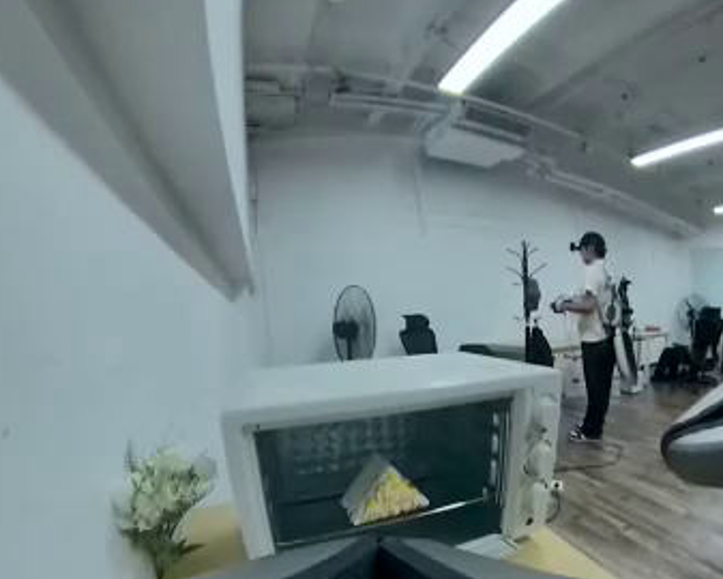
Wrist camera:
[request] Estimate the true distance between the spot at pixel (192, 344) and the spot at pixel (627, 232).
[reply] roughly 6.06 meters
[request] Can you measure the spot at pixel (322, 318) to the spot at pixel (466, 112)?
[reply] roughly 2.50 meters
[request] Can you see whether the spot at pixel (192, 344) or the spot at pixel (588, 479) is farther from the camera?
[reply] the spot at pixel (588, 479)
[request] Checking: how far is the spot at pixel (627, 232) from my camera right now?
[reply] roughly 4.48 meters
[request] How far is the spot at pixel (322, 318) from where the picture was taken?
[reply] roughly 3.20 meters
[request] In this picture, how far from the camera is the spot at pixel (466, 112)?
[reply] roughly 3.13 meters
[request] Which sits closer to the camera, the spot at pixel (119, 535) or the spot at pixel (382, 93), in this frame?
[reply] the spot at pixel (119, 535)
